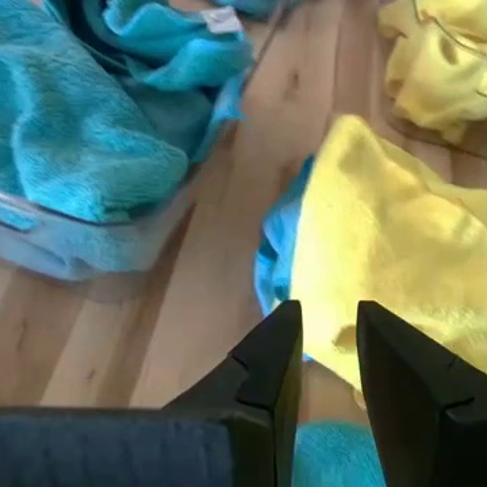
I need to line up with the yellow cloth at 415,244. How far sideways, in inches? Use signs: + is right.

2.4

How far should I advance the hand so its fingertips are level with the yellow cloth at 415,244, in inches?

5.8

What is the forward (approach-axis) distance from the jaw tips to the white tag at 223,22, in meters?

0.195

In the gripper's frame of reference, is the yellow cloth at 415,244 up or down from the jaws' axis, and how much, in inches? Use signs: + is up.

-1.2

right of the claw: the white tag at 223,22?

no

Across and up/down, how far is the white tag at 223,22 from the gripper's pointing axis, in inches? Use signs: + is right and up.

[-2.1, 3.7]

